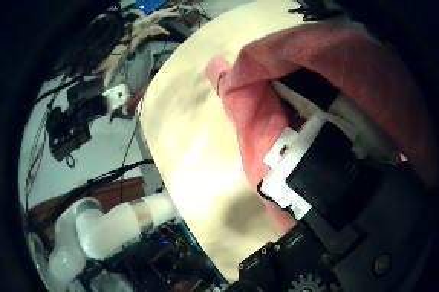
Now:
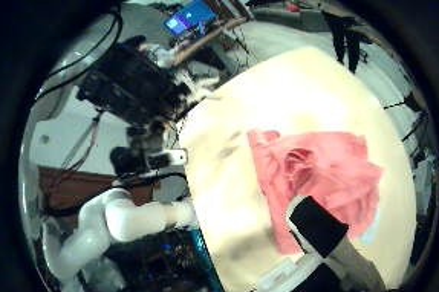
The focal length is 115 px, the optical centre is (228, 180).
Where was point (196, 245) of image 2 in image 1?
[187, 235]
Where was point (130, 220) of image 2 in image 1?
[100, 232]
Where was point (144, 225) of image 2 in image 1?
[116, 234]
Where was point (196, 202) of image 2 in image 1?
[172, 191]
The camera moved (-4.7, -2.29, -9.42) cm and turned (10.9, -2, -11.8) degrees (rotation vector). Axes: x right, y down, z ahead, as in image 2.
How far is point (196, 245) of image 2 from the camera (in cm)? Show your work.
Match in image 1: (187, 235)
Lens distortion: too large to triangulate
Depth ≈ 45.0 cm
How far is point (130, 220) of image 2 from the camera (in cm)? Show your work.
Match in image 1: (100, 232)
Lens distortion: too large to triangulate
Depth ≈ 21.8 cm
